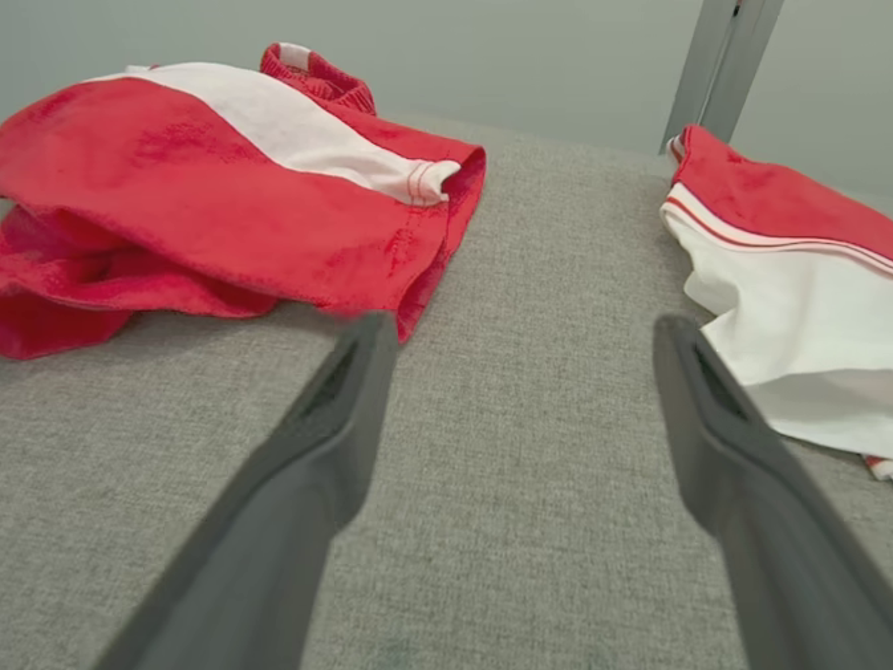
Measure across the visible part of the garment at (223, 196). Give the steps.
Real span ≈ 18.3 cm
Opposite edges: (15, 207), (482, 184)
Span in pixels = √((482 − 15)² + (207 − 184)²) = 468 px
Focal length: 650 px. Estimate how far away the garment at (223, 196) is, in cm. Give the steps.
Distance = focal length × real span ÷ span in pixels = 650 × 18.3 ÷ 468 = 25.4 cm
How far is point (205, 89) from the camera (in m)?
0.27
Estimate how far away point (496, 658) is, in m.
0.15
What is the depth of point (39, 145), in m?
0.23
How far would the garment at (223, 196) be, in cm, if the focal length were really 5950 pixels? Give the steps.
Distance = focal length × real span ÷ span in pixels = 5950 × 18.3 ÷ 468 = 232.7 cm
